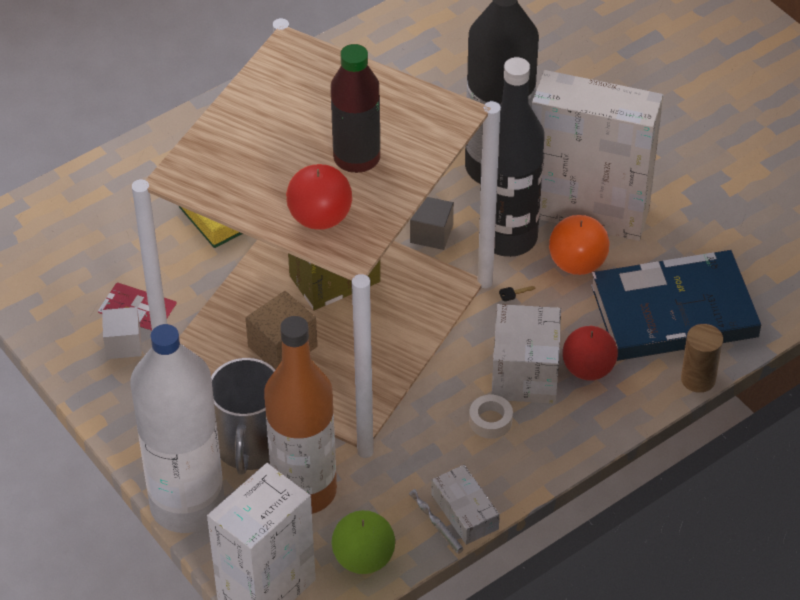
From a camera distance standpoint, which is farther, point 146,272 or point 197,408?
point 146,272

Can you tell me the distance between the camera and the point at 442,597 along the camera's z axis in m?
3.524

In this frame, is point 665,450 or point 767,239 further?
point 665,450

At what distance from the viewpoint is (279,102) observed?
2593mm

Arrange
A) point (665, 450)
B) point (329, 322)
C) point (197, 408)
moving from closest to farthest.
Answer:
point (197, 408), point (329, 322), point (665, 450)

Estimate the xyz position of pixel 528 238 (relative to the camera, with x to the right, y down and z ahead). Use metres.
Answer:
(0.163, -0.078, 2.840)

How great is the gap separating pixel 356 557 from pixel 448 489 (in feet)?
0.490

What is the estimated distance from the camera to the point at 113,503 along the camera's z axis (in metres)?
3.641

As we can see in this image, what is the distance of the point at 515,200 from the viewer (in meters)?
2.773

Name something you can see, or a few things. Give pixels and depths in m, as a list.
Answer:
- box [268,327]: 2.699 m

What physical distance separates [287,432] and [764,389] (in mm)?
1409

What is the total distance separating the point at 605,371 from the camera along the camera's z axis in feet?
8.847

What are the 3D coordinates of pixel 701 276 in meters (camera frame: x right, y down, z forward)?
(0.378, -0.029, 2.800)

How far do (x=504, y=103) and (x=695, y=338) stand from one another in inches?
14.28

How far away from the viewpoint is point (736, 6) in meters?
3.153

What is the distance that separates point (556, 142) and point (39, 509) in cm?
127.8

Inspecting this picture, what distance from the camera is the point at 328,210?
7.946 ft

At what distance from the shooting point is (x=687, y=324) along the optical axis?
9.023ft
